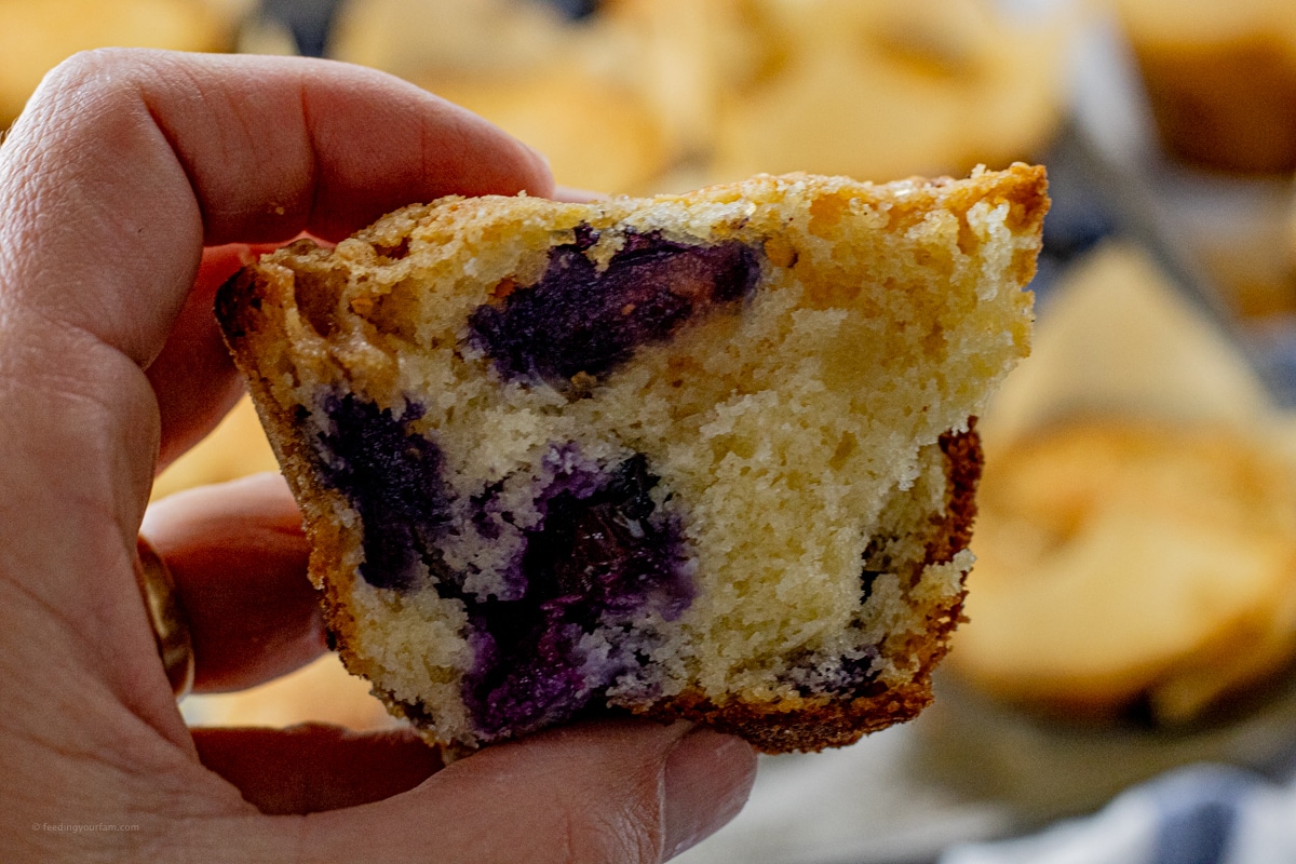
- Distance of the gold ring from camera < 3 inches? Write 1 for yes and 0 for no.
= 0
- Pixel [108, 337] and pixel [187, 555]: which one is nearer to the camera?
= pixel [108, 337]
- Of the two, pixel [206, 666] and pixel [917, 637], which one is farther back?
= pixel [206, 666]
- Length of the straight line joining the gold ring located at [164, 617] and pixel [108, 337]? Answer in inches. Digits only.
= 2.0
